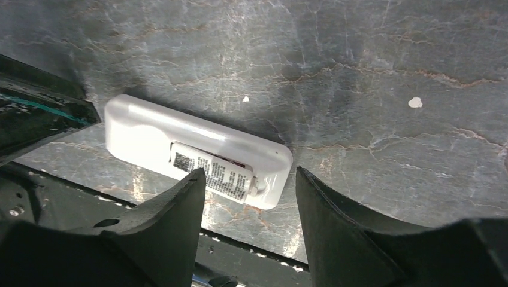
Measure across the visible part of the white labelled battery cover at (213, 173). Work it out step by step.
Real span ~ 6.0 cm
Edges: (171, 156), (256, 191)
Apparent span = sqrt((256 - 171)**2 + (191 - 156)**2) = 92 px
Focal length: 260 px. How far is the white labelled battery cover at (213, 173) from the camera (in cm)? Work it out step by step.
Distance from the camera = focal length * real span / apparent span = 260 * 6.0 / 92 = 17.0 cm
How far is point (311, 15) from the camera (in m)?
0.138
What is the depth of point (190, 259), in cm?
11.2
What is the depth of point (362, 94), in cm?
14.9
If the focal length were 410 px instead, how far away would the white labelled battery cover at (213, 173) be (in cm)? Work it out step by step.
Distance from the camera = focal length * real span / apparent span = 410 * 6.0 / 92 = 26.7 cm
